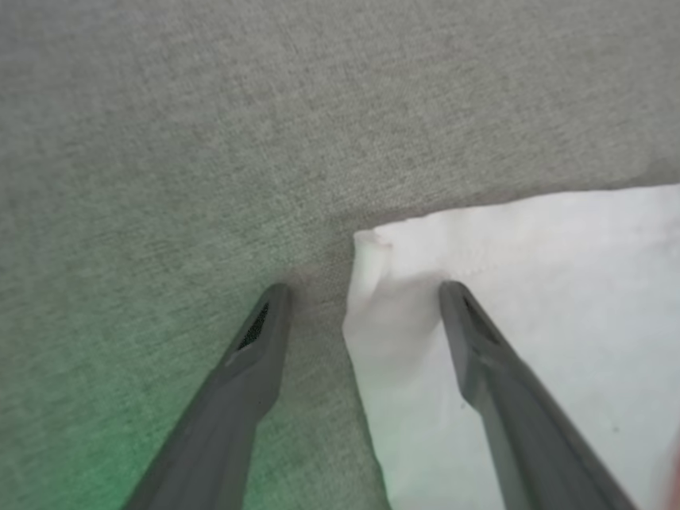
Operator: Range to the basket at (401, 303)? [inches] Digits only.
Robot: not found
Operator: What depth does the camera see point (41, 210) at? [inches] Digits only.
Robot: 4
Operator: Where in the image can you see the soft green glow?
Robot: (125, 468)
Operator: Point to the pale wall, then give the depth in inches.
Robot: not visible
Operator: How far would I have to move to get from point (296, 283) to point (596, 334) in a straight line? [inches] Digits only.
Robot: 4
